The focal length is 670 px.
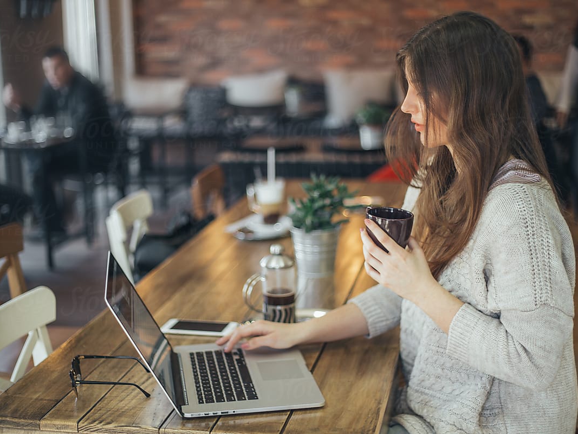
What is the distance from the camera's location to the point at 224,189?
4702mm

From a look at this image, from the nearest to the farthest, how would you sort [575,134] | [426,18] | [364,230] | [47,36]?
[364,230]
[575,134]
[47,36]
[426,18]

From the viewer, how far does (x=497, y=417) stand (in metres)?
1.23

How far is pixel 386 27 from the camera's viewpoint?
22.5ft

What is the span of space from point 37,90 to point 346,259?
4484 mm

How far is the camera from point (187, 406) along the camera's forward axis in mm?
1117

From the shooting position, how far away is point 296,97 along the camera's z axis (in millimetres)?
6646

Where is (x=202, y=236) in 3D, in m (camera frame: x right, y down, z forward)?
(-0.29, 0.07, 2.28)

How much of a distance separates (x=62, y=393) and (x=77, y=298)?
2531 millimetres

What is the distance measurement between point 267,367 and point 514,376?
0.45 m

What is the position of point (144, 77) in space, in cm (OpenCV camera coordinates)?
(-159, -154, 741)

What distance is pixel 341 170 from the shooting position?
4.18 metres

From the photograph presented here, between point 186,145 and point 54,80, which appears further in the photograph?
point 186,145

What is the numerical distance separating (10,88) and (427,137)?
455 cm

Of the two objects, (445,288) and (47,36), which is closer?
(445,288)

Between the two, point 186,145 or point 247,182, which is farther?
point 186,145

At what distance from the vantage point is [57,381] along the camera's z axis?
4.02ft

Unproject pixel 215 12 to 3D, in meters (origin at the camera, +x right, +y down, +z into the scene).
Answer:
(-0.78, -2.16, 7.10)

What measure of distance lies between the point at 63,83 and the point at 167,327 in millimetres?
4024

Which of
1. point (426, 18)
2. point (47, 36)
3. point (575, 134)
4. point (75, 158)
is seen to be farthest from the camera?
point (426, 18)

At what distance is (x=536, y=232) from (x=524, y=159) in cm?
16

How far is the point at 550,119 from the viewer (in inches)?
202

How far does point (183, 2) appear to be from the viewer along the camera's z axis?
7139 mm
